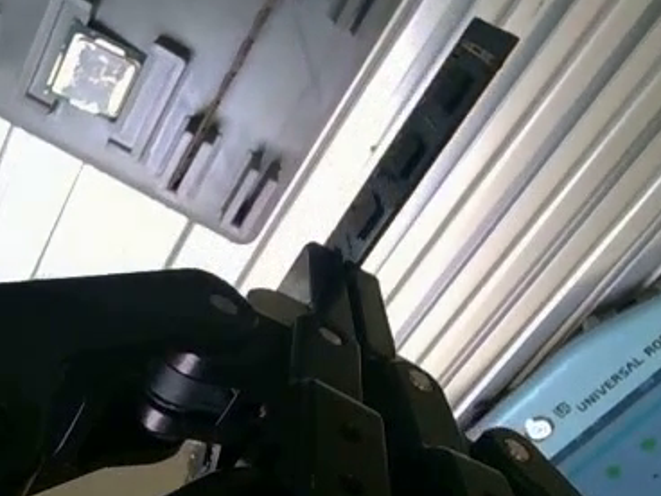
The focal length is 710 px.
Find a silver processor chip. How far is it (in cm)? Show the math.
Position in the image: (96, 72)
Opposite edges: (77, 108), (111, 40)
Span in pixels = √((111 - 77)² + (108 - 40)²) = 76 px
True span ≈ 3.6 cm
Distance from the camera = focal length × true span / span in pixels = 710 × 3.6 / 76 = 33.6 cm
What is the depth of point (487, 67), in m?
0.136
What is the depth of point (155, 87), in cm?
33.7
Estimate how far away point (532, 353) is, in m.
0.426
